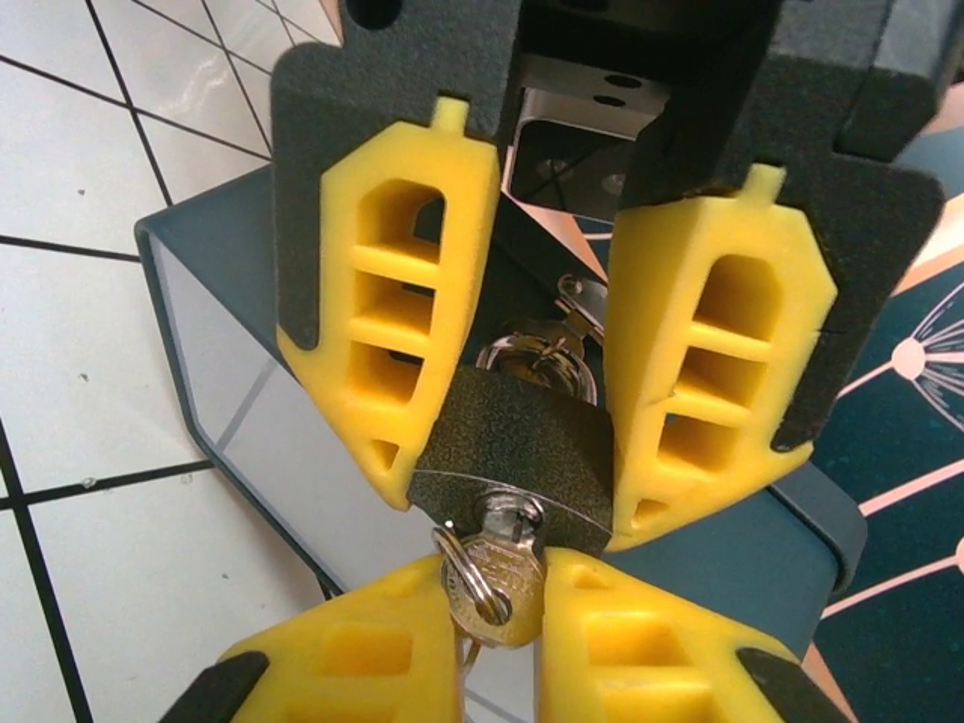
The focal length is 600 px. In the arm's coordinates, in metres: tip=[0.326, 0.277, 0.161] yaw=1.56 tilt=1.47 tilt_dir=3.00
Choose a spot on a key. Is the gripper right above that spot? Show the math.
Key: pixel (511, 580)
Spot straight below the gripper: (494, 587)
Gap right in the image ≈ -0.009 m (measured parallel to the ground, though from here the point appears right of the landing spot)
Gap up in the image ≈ -0.007 m
Image right, in the arm's axes = (cos(yaw), sin(yaw)) = (cos(1.56), sin(1.56)) = (0.011, 1.000)
Image up, in the arm's axes = (-sin(yaw), cos(yaw)) = (-1.000, 0.011)
Move = gap right * image right + gap up * image up = -0.009 * (0.011, 1.000) + (-0.007) * (-1.000, 0.011) = (0.007, -0.009) m
New position = tip + move = (0.326, 0.277) + (0.007, -0.009) = (0.333, 0.268) m
Distance to move = sqrt(0.007^2 + (-0.009)^2) = 0.011 m
Lined up (within 0.02 m)? 0.011 < 0.02, so yes
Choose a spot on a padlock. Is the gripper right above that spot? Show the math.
Padlock: pixel (512, 439)
Spot straight below the gripper: (494, 587)
Gap right in the image ≈ -0.013 m (measured parallel to the ground, though from here the point appears right of the landing spot)
Gap up in the image ≈ 0.014 m
Image right, in the arm's axes = (cos(yaw), sin(yaw)) = (cos(1.56), sin(1.56)) = (0.011, 1.000)
Image up, in the arm's axes = (-sin(yaw), cos(yaw)) = (-1.000, 0.011)
Move = gap right * image right + gap up * image up = -0.013 * (0.011, 1.000) + 0.014 * (-1.000, 0.011) = (-0.014, -0.013) m
New position = tip + move = (0.326, 0.277) + (-0.014, -0.013) = (0.312, 0.264) m
Distance to move = sqrt((-0.014)^2 + (-0.013)^2) = 0.019 m
Lined up (within 0.02 m)? 0.019 < 0.02, so yes
